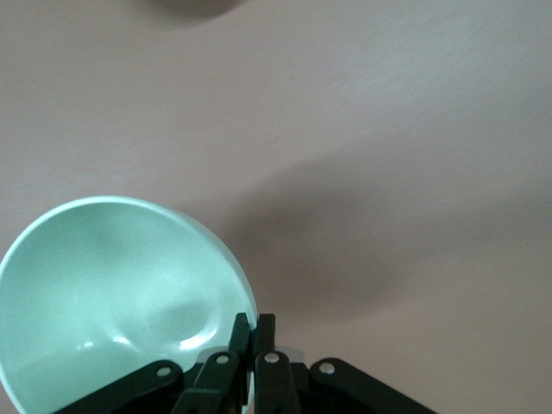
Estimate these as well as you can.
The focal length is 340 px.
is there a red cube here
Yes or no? No.
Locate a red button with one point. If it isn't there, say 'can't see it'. can't see it
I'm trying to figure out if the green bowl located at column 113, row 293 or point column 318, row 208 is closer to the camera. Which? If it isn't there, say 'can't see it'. The green bowl located at column 113, row 293.
